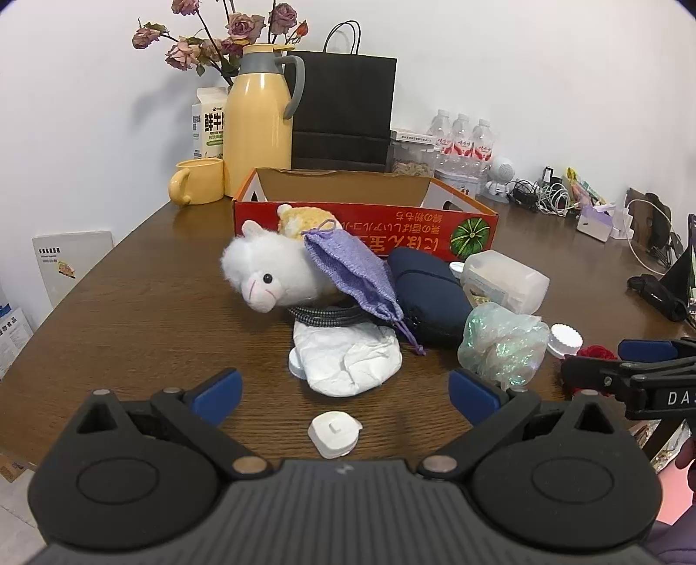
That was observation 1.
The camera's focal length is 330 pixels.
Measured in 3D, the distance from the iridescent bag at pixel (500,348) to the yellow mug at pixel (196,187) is 557 mm.
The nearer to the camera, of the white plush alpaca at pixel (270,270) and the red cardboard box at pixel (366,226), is the white plush alpaca.
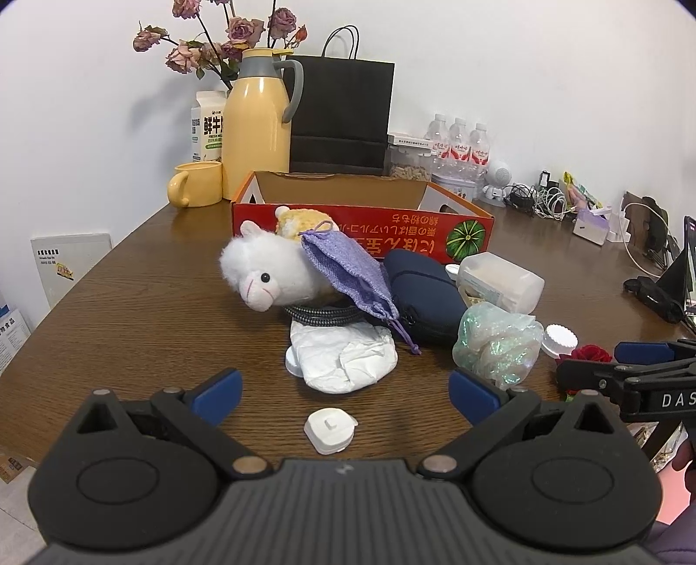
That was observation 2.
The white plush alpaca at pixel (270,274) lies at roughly 225 mm from the camera.
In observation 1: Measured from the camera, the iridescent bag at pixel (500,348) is 195 mm away.
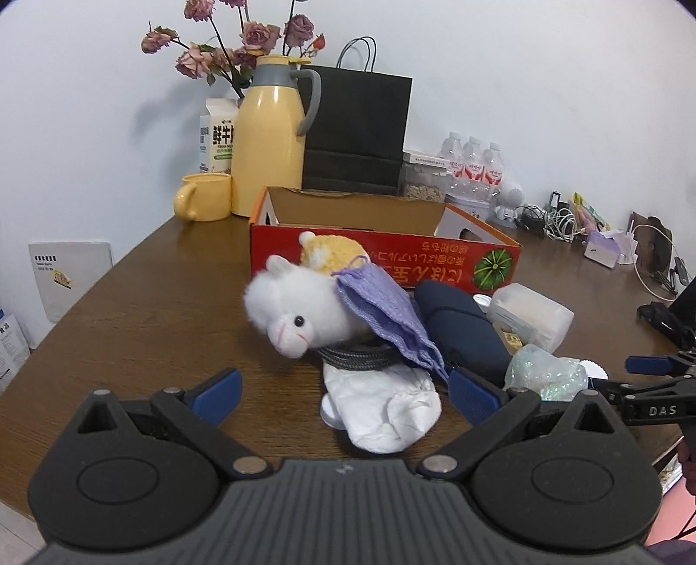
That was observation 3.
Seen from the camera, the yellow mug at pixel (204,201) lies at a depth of 517 mm.
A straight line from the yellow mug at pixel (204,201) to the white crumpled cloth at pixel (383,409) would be 484 mm long.
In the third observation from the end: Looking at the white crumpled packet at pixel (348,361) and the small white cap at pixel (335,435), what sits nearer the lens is the small white cap.
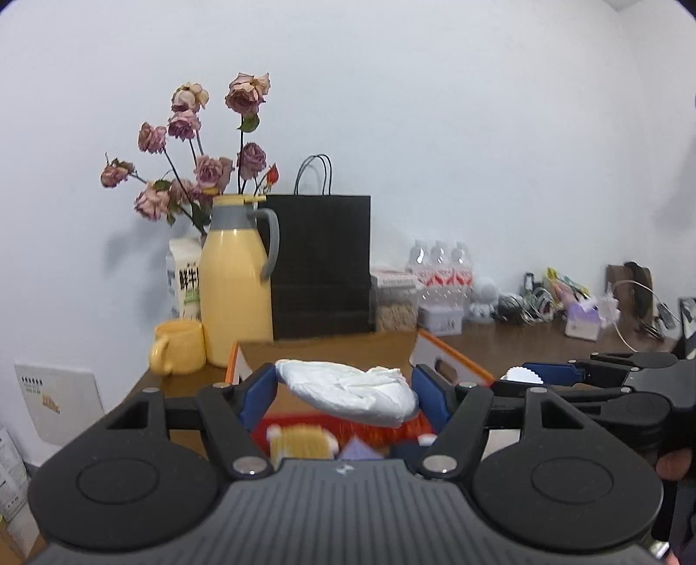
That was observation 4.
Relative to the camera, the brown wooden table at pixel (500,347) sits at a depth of 673 mm.
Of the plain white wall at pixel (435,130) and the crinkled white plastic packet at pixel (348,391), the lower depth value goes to the crinkled white plastic packet.
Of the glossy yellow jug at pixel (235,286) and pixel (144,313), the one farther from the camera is pixel (144,313).
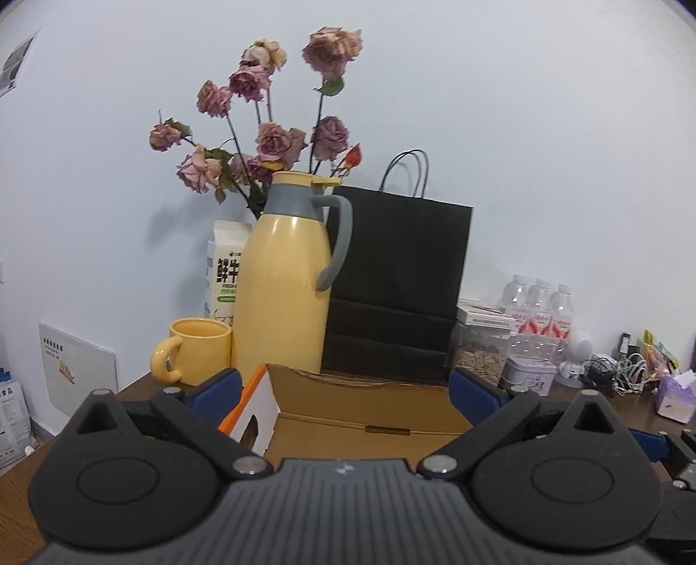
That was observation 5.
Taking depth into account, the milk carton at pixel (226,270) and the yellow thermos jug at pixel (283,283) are 142 mm apart.
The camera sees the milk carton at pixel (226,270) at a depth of 500 mm.
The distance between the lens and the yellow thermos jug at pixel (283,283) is 415 mm.
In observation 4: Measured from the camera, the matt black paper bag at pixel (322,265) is 713 mm away.
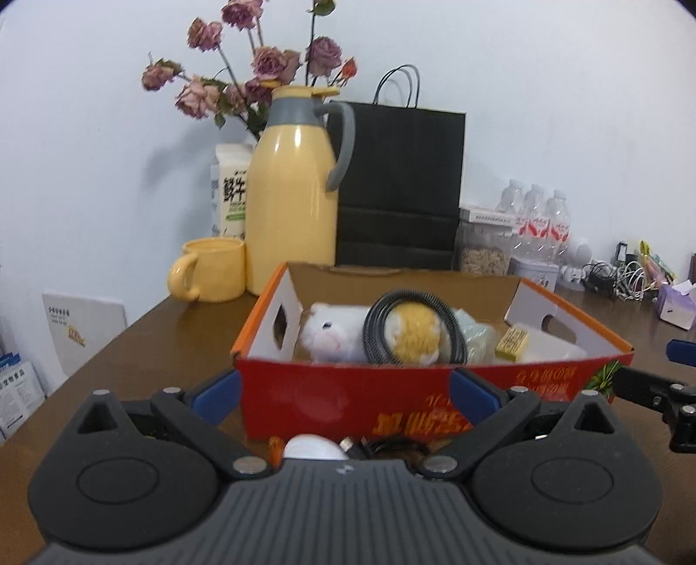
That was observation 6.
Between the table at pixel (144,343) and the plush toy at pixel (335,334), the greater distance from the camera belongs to the table.
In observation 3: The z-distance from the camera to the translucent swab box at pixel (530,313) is 285 mm.
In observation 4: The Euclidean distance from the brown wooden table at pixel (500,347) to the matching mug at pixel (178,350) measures 663 mm.
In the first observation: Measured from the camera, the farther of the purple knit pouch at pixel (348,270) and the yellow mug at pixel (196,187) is the yellow mug.
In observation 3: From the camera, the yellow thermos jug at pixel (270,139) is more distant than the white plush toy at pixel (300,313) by 312 mm.
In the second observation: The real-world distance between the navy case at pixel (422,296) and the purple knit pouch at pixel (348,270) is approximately 74 mm.
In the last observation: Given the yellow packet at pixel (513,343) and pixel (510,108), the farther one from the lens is pixel (510,108).
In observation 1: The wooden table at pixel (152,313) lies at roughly 262 mm from the camera.
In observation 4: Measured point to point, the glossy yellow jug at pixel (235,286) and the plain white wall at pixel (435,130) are 678 mm apart.
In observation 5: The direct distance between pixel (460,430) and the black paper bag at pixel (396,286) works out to 266 mm.
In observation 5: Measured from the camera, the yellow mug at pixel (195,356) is 404 mm away.
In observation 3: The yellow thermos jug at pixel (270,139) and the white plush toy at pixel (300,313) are 429 mm apart.
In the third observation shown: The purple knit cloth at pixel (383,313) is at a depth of 207 mm.
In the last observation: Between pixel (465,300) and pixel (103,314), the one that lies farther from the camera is pixel (103,314).
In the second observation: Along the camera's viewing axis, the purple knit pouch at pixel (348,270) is 226 mm out.
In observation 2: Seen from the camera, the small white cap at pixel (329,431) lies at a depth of 171 mm.
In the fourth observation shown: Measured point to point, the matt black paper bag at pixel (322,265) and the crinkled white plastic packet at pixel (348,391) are 593 mm apart.
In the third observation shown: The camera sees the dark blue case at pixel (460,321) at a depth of 256 mm.
